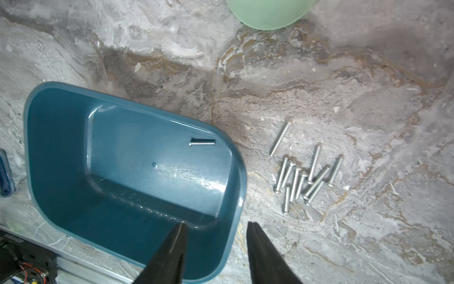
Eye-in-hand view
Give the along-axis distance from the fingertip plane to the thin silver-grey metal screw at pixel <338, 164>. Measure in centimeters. 9 cm in the pointing direction.
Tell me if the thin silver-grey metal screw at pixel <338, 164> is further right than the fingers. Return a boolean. true
